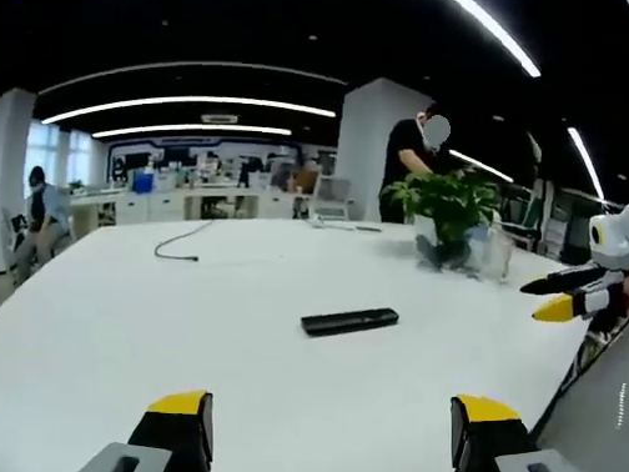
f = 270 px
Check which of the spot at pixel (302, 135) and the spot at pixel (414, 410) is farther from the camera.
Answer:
The spot at pixel (302, 135)
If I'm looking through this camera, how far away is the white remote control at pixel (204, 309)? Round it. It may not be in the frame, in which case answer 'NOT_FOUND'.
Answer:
NOT_FOUND
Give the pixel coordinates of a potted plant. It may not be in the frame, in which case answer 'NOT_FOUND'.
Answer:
(452, 206)
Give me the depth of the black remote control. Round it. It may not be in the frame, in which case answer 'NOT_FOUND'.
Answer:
About 14 inches
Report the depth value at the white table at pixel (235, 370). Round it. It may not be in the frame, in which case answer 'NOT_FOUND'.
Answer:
About 10 inches
